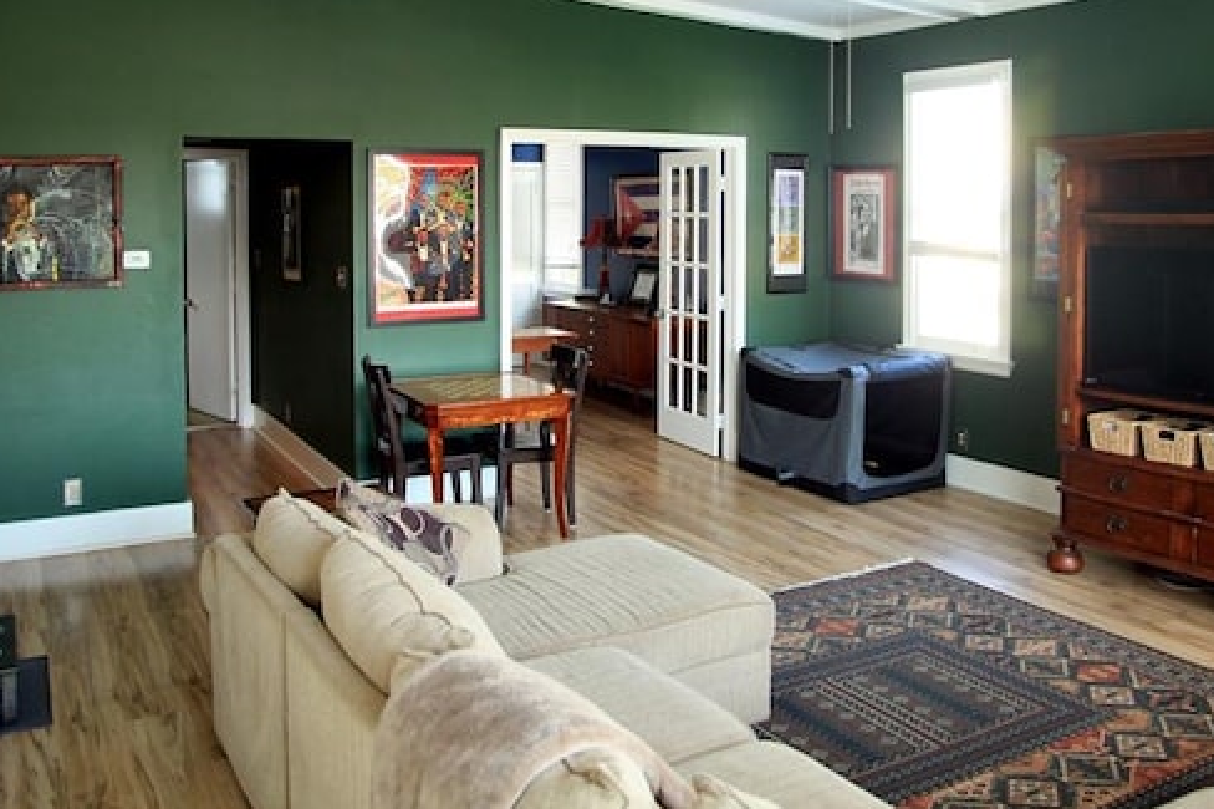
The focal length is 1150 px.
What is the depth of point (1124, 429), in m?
4.89
